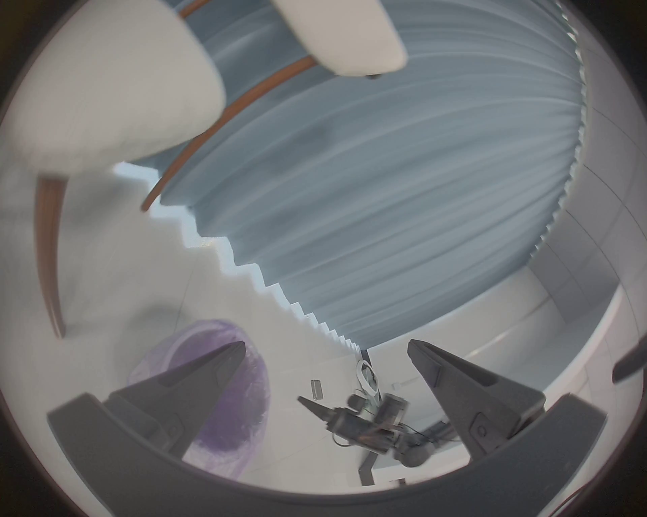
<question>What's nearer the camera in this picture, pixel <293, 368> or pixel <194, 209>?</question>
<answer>Pixel <194, 209></answer>
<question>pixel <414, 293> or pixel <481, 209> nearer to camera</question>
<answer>Pixel <481, 209></answer>
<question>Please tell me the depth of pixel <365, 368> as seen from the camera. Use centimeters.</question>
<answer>181.3cm</answer>
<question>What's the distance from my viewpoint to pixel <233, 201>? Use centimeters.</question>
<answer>52.3cm</answer>
